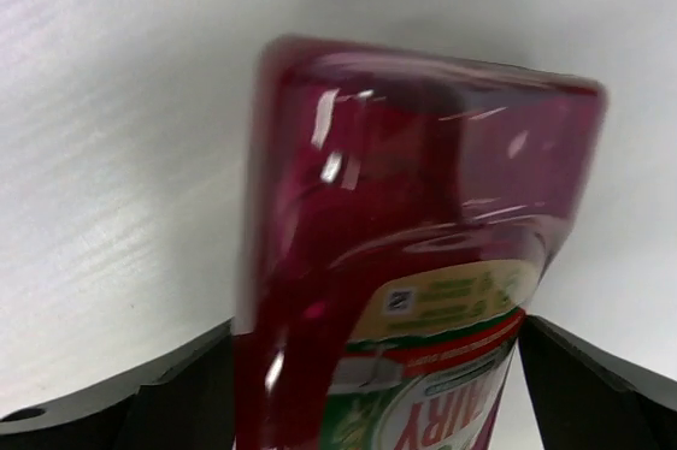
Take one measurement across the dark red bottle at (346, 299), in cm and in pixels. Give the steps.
Physical span ≈ 8.4 cm
Opposite edges: (241, 285), (519, 323)
Span in pixels = √((519 - 241)² + (323 - 285)²) = 281 px
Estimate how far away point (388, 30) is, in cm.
12.6
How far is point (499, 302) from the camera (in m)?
0.120
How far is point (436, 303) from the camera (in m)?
0.110
